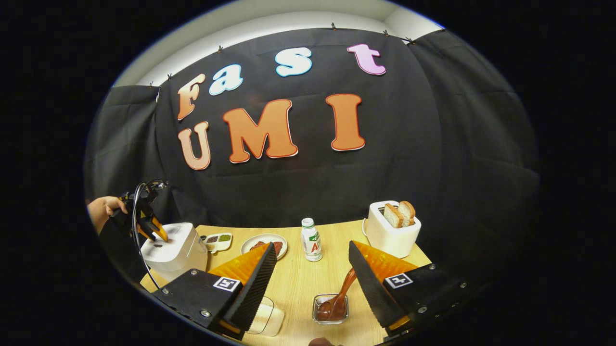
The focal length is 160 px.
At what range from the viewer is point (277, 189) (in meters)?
0.770

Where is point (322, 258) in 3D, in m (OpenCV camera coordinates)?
(0.051, 0.341, 0.491)

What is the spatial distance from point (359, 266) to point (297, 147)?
65.4 cm

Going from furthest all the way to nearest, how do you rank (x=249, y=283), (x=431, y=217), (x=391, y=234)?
(x=431, y=217) > (x=391, y=234) > (x=249, y=283)

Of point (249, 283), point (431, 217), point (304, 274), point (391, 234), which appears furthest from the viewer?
point (431, 217)

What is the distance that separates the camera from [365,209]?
2.514 feet

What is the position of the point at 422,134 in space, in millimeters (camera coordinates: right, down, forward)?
(601, -255, 629)

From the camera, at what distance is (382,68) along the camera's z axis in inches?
22.19

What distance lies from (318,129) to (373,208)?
1.476 feet

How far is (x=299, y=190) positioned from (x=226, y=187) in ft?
1.377

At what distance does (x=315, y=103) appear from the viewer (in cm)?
64.5

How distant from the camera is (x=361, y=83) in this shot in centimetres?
60.1

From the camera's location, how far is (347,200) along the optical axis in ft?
2.490

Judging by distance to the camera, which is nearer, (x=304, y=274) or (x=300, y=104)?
(x=304, y=274)

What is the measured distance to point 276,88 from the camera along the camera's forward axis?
2.076 feet

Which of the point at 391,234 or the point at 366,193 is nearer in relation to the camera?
the point at 391,234

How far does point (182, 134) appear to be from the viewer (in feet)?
2.183

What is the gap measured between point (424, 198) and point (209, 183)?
1.277 meters

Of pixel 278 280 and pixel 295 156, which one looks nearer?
pixel 278 280

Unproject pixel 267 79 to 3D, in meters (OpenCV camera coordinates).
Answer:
(-0.210, -0.564, 0.619)

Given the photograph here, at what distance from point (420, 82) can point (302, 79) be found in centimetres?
68.3

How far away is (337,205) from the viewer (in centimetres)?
77.1

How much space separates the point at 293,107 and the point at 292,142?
190mm
